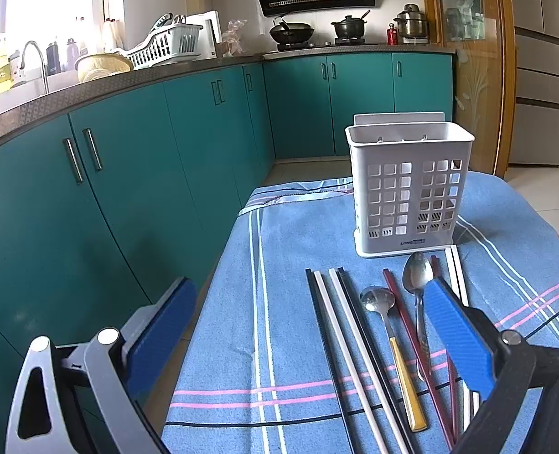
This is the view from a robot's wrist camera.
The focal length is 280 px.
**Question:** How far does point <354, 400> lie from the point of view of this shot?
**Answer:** about 0.20 metres

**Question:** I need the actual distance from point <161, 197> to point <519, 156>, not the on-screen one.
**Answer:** about 2.15 metres

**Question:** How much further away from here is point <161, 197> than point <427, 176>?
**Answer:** about 0.50 metres

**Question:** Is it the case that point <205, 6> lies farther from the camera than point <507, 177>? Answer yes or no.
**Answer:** yes

